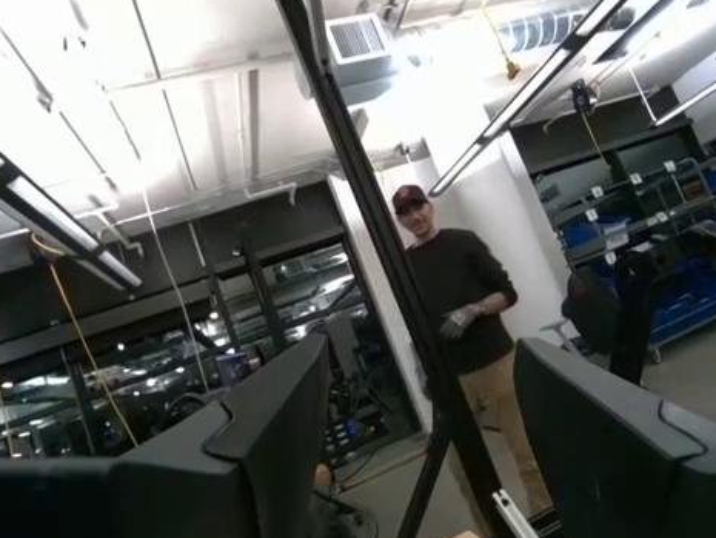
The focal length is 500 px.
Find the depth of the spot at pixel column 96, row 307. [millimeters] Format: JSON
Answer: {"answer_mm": 4874}
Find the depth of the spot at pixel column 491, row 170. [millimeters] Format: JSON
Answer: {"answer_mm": 5011}
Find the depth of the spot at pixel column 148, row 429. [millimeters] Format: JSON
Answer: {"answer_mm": 4616}
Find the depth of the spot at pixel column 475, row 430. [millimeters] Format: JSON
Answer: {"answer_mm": 739}
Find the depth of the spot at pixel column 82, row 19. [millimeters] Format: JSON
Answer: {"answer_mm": 2701}
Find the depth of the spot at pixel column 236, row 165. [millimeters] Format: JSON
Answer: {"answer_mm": 4723}
